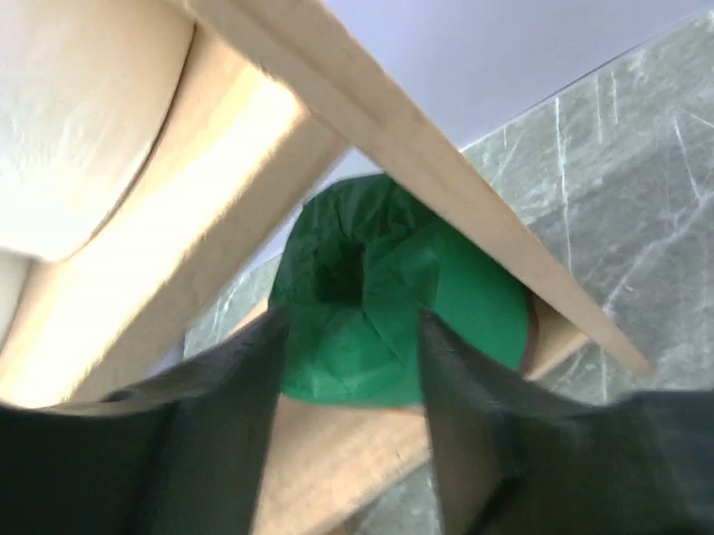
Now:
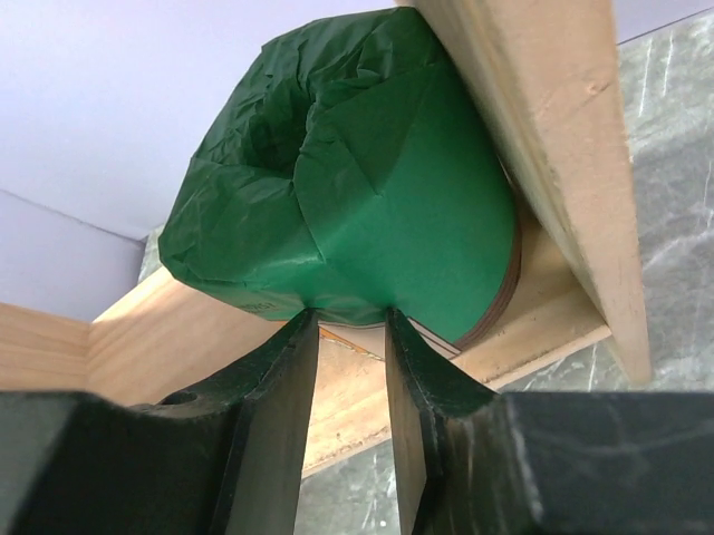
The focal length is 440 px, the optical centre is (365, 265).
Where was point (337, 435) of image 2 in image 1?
[396, 455]
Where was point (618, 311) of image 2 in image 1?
[586, 323]
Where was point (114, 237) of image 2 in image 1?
hidden
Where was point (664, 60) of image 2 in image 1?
[610, 94]
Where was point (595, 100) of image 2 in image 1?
[510, 231]
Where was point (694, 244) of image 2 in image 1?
[667, 245]
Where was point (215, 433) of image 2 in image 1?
on the gripper
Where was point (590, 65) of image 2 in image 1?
[501, 221]
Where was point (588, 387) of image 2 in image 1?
[603, 385]
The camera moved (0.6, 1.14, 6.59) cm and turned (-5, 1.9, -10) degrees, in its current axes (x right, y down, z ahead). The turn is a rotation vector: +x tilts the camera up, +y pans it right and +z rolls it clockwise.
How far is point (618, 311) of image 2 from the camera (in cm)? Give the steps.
Match in image 1: (586, 323)
Lens distortion: small
Without the rotation = (586, 323) rotated by (5, -1.9, 10) degrees = (556, 319)
Shift in x = 556 - 618 = -62 px
Pixels from centre = 556 - 365 = 191 px
Depth = (focal length * move right - pixels from centre * move ahead) / shift = (440 * 0.6 - 191 * 6.59) / (-62) = (264 - 1258.69) / (-62) = -994.69 / (-62) = 16.0 cm
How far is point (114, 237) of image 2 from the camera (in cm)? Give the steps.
Match in image 1: hidden, so can't triangulate
Depth by eye ≈ 82.1 cm
